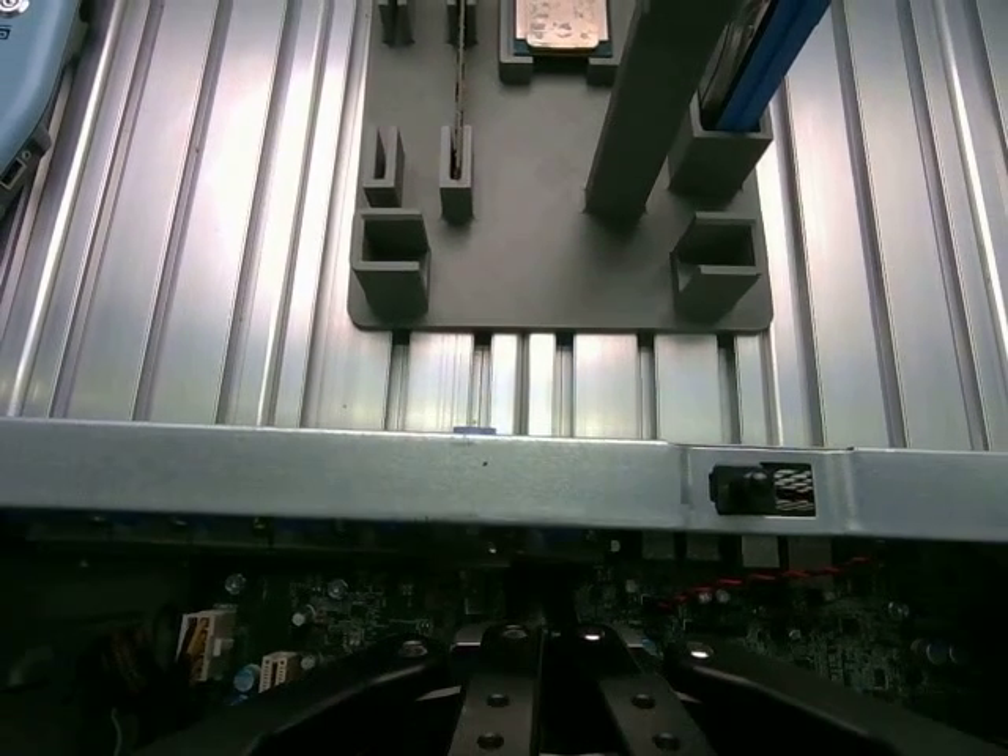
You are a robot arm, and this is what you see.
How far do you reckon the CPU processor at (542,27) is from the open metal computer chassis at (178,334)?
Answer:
approx. 0.250 m
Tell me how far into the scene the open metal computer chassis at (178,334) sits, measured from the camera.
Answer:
approx. 0.304 m
